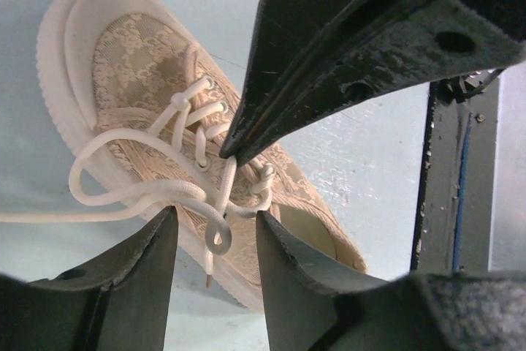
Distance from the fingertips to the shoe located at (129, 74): 82 millimetres.
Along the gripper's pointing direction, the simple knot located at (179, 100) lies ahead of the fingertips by 50 millimetres.
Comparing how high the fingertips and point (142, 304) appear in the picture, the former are higher.
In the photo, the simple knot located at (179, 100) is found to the left of the gripper.
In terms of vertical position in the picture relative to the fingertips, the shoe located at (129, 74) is further up.
